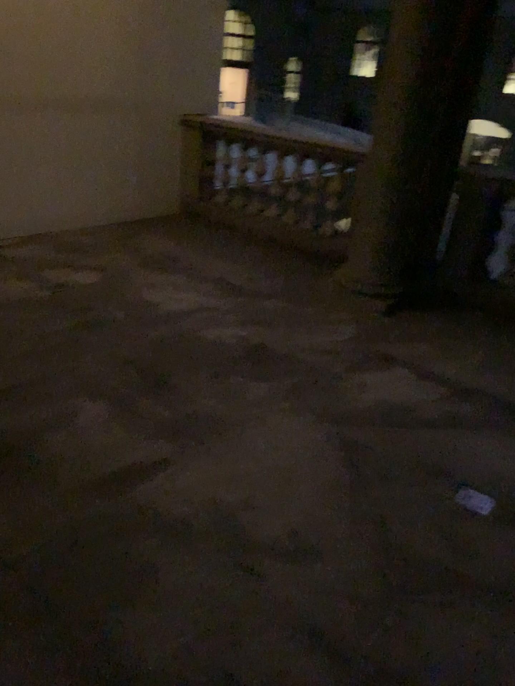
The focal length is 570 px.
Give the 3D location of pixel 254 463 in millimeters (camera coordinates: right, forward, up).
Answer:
(-7, 2404, -542)

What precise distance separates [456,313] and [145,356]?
241cm

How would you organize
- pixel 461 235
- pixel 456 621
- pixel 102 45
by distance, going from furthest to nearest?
1. pixel 102 45
2. pixel 461 235
3. pixel 456 621

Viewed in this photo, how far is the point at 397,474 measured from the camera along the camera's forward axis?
8.00ft

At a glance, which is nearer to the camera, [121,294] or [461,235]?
[121,294]

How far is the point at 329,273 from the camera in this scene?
4754 mm

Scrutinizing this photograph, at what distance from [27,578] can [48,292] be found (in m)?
2.36

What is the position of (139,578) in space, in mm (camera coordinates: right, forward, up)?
(-370, 1798, -770)

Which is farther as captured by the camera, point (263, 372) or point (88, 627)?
point (263, 372)

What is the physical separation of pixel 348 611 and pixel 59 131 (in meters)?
4.39

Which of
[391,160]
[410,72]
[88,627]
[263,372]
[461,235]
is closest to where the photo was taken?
[88,627]

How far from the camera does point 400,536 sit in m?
2.10

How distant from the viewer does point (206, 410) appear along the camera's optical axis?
2.73 m

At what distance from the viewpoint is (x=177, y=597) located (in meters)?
1.75

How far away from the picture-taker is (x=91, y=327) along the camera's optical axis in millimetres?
3396

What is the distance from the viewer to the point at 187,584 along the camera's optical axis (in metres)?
1.80

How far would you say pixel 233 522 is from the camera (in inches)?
81.7

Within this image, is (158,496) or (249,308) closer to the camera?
(158,496)

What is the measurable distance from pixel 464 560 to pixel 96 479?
1388 mm

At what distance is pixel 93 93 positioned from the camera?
16.1 feet

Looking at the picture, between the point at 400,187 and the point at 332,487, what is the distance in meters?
2.39

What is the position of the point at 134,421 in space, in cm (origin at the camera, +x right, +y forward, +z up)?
(-55, 257, -39)

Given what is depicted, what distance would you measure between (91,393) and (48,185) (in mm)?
2784
